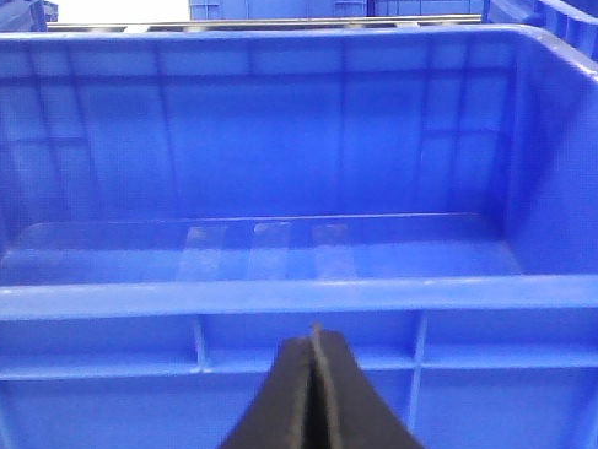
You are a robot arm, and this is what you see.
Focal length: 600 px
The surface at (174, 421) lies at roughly 209 mm from the camera.
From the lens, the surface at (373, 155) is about 492 mm away.
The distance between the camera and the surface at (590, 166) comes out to 354 mm.
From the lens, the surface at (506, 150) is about 475 mm away.
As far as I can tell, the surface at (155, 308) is 175 mm from the camera.
